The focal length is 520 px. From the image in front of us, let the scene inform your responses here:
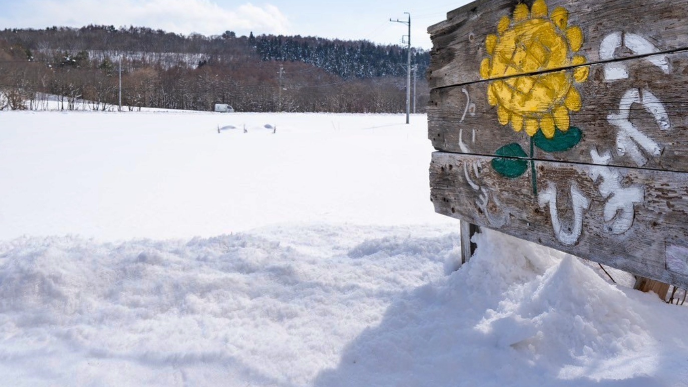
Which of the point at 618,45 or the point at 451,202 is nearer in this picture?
the point at 618,45

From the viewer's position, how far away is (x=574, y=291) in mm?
2762

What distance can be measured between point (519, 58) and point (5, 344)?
3103 mm

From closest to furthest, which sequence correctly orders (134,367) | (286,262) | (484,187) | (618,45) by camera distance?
(618,45)
(134,367)
(484,187)
(286,262)

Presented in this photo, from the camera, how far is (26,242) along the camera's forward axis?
15.3 feet

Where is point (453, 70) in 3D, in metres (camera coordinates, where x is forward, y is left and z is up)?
(3.25, -0.68, 0.77)

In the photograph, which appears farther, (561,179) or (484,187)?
(484,187)

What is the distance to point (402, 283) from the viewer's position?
355cm

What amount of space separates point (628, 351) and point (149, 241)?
12.1 feet

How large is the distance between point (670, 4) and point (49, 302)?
137 inches

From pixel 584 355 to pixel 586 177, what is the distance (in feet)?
2.67

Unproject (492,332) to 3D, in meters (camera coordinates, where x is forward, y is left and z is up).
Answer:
(2.73, -0.75, -0.70)

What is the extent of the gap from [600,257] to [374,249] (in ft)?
7.10

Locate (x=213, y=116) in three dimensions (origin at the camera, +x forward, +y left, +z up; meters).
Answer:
(40.37, 10.42, 6.14)

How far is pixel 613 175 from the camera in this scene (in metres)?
2.20

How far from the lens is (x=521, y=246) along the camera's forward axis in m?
3.40

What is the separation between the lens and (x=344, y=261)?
3.97m

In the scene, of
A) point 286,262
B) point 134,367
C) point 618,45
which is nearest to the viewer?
point 618,45

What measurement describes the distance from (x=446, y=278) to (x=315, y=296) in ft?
2.83

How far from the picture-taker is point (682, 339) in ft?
8.24

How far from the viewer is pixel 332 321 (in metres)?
3.07

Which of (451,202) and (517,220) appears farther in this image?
(451,202)

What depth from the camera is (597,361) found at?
239 centimetres
